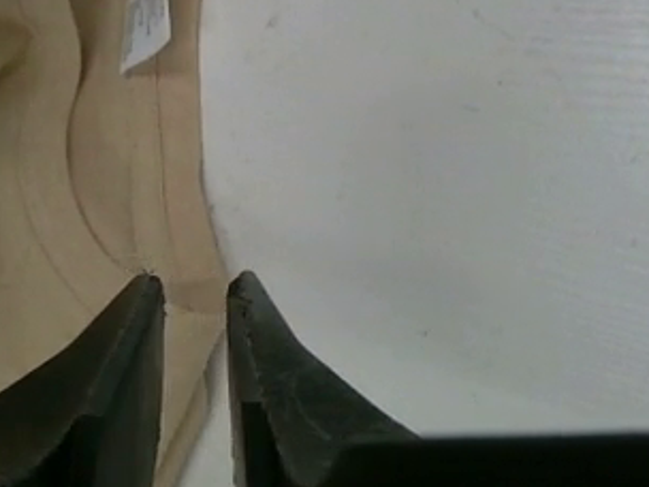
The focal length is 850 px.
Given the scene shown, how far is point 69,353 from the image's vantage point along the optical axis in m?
0.103

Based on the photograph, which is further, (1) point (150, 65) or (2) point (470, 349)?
(1) point (150, 65)

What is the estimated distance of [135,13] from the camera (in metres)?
0.281

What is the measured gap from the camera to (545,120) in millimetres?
240

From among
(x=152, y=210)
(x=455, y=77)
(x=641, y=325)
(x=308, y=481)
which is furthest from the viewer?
(x=152, y=210)

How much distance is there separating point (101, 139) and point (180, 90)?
0.032m

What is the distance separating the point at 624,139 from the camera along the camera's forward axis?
23.2 cm

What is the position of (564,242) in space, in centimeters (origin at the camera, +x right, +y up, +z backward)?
(6.4, 0.1, -23.6)

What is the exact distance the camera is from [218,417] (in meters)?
0.271

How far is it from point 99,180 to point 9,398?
19.6cm

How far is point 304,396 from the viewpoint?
0.300 feet

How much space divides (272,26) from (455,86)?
65 millimetres

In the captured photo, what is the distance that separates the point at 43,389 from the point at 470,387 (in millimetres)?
170

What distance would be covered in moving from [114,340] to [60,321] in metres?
0.171

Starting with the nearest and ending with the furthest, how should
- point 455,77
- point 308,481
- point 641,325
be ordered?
point 308,481
point 641,325
point 455,77

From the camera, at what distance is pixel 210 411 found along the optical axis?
0.891ft

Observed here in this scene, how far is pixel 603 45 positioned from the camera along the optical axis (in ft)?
0.772

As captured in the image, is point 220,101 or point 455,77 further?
point 220,101

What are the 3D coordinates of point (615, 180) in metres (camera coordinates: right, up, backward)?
(0.076, 0.017, -0.232)

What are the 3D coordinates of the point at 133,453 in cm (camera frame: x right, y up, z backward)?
(-2.3, -2.5, -10.2)

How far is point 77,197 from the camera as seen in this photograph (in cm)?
27.4

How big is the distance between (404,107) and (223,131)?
2.43 inches

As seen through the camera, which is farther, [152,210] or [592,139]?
[152,210]
